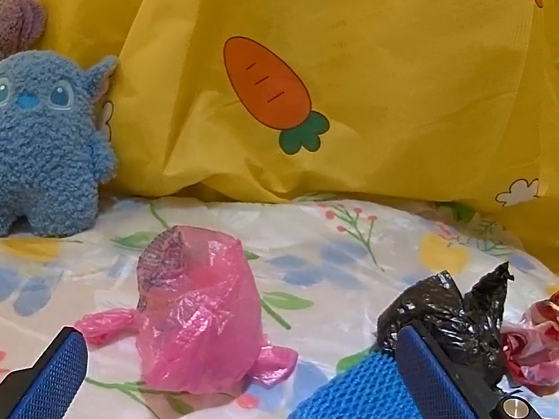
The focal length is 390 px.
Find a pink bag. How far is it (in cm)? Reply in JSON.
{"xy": [199, 320], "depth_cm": 18.8}
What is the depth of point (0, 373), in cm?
20.1
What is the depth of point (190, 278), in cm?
20.5
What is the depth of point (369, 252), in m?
0.397
